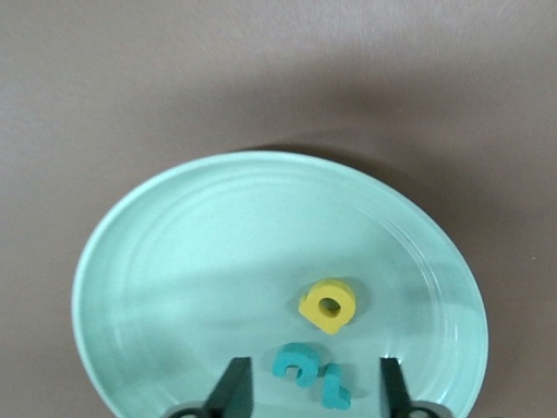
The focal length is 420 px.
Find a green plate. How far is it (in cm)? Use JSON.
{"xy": [153, 248], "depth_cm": 20.1}
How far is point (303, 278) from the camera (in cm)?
20.7
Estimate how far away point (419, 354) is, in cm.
21.5
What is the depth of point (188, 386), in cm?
23.2
